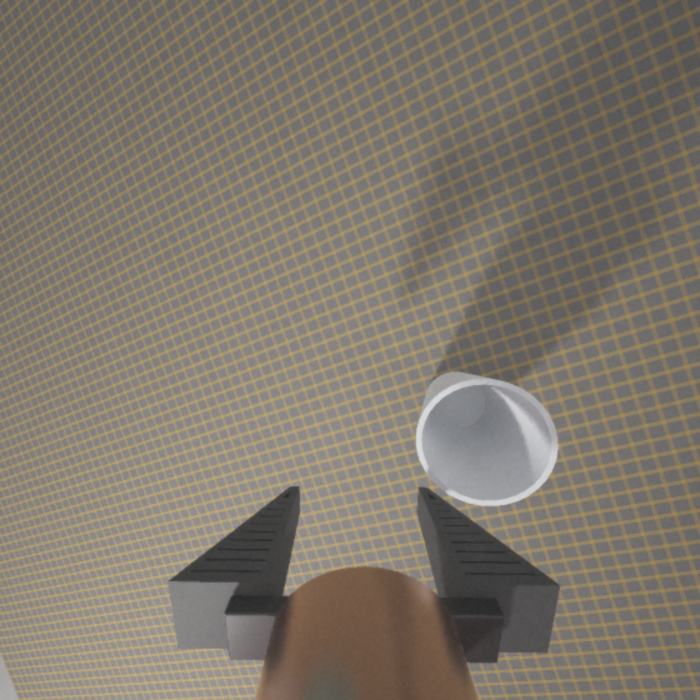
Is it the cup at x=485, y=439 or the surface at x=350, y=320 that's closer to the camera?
The nearer to the camera, of the cup at x=485, y=439 and the surface at x=350, y=320, is the cup at x=485, y=439.

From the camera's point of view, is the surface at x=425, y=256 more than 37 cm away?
nope

